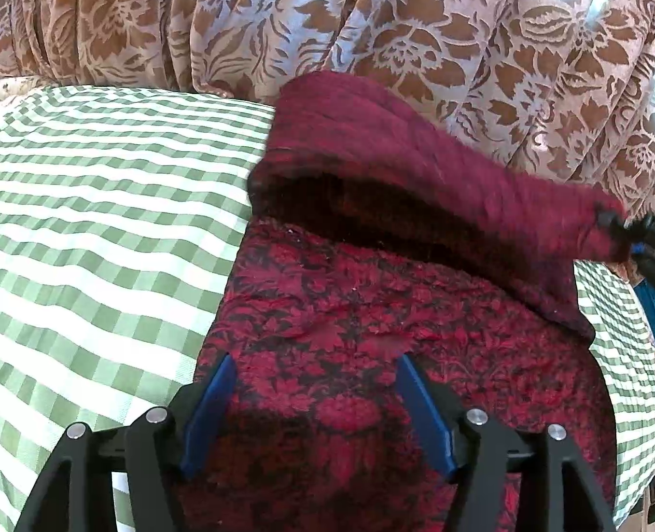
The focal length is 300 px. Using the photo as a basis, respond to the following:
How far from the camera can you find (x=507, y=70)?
1.030 feet

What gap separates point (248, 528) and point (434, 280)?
0.19 meters

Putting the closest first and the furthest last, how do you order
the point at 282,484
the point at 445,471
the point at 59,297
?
the point at 445,471 → the point at 282,484 → the point at 59,297

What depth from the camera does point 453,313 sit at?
7.41 inches

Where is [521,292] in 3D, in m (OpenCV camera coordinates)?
(0.180, 0.022, 0.232)

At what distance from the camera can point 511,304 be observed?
22.7cm

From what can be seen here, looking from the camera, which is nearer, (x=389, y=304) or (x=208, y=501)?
(x=208, y=501)

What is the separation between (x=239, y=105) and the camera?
0.34 meters

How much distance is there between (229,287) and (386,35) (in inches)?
15.85

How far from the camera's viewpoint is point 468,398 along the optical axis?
14.2cm

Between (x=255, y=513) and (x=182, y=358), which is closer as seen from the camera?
(x=255, y=513)

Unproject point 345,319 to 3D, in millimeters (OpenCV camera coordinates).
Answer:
(10, 28, 154)

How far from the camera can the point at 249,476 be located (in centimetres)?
8.4

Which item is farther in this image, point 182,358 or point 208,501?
point 182,358

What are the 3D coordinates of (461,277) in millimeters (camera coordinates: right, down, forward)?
(107, 8, 220)

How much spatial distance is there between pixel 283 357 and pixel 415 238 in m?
0.13

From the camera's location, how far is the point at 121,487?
0.231ft

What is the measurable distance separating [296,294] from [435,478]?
0.12 m

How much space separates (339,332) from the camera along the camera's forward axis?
0.15 meters

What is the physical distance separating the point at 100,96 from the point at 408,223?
1.483ft

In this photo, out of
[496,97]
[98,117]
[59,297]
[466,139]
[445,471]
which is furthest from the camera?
[466,139]

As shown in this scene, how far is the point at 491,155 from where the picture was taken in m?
0.44

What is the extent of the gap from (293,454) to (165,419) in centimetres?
5.5
